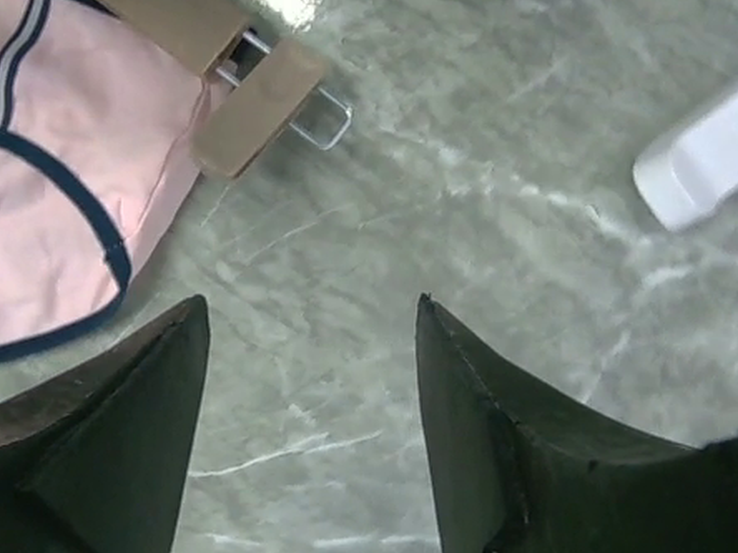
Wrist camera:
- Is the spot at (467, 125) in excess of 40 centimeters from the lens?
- no
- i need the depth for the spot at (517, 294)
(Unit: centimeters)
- ~27.3 centimeters
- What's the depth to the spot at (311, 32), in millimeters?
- ~252 millimeters
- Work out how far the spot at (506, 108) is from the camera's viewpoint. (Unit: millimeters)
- ~260 millimeters
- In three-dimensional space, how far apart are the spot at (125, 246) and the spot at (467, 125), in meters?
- ~0.148 meters
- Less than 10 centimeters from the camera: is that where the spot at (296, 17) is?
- no
